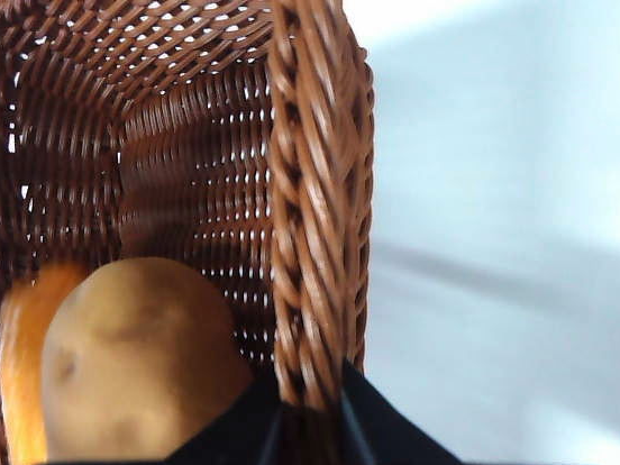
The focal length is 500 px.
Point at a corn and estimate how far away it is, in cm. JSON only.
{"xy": [30, 349], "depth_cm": 18.3}
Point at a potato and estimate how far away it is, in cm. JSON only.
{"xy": [138, 358], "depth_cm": 15.0}
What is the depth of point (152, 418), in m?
0.144
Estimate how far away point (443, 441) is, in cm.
24.4
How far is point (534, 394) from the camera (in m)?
0.219
